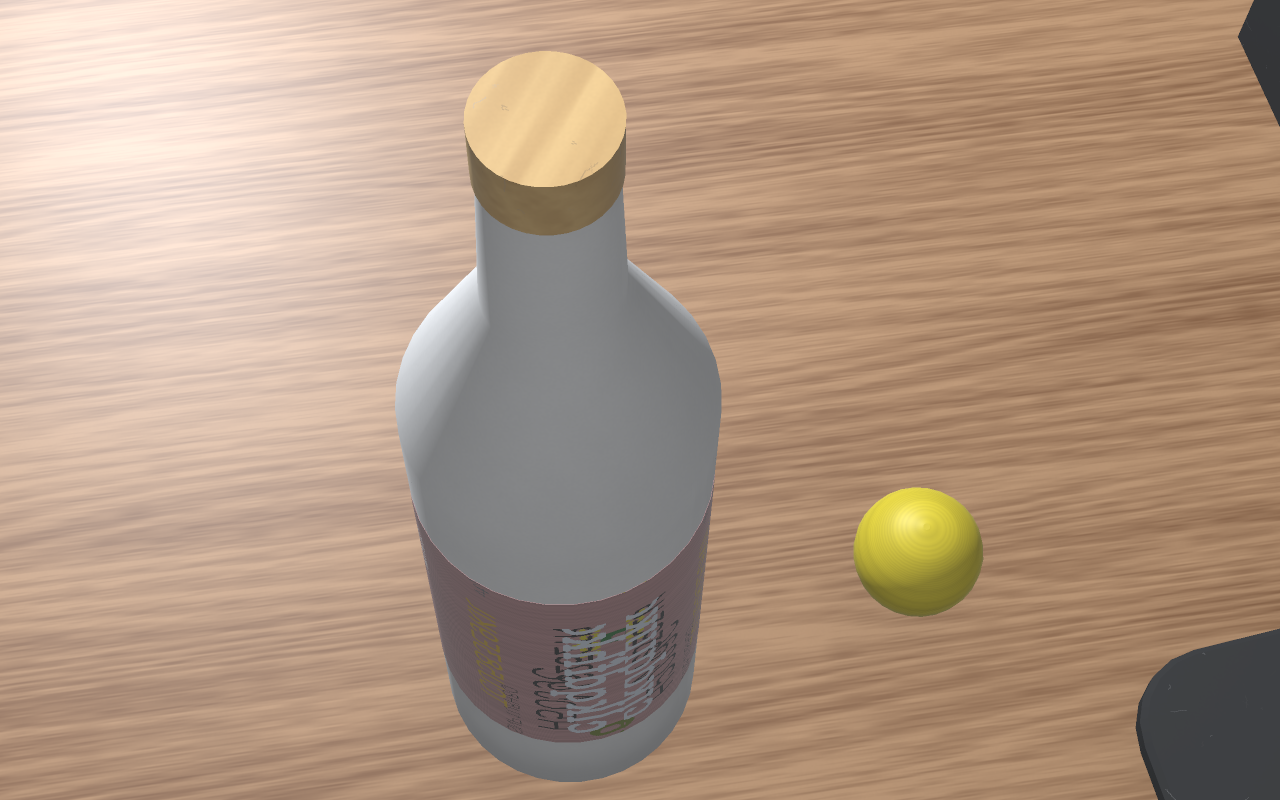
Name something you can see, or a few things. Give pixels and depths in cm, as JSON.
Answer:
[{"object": "ball", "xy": [918, 552], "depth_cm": 63.9}]

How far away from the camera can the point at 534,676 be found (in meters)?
0.560

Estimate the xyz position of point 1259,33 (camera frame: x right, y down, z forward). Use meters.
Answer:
(0.187, -0.111, 0.645)

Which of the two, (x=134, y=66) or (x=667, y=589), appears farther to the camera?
(x=134, y=66)

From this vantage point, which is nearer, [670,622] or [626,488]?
[626,488]

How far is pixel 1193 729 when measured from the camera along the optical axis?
645 mm

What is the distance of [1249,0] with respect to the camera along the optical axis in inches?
30.65

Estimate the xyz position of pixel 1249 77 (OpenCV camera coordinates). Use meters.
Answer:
(0.218, -0.115, 0.763)

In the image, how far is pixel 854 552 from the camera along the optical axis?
0.657m

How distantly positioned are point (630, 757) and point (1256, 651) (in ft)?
0.642

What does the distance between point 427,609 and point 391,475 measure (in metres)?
0.048

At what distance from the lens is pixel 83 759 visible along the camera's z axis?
0.647 m

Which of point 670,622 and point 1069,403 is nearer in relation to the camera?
point 670,622

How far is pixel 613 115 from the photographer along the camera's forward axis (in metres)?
0.393

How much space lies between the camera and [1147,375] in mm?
710

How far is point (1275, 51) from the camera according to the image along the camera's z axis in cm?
63.7

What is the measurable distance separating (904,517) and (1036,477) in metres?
0.070

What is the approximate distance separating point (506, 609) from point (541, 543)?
4.8cm
